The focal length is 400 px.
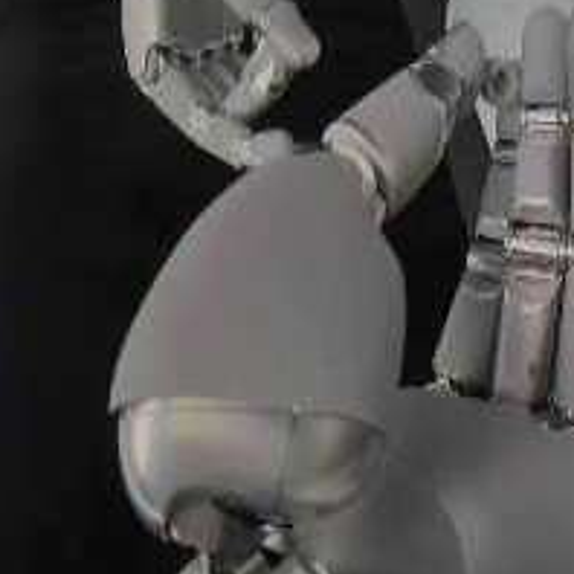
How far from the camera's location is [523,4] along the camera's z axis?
21.7cm

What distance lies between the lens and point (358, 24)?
124.7cm

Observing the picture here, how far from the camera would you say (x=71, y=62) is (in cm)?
136.1

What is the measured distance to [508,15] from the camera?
0.788 feet

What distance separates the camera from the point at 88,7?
1476mm
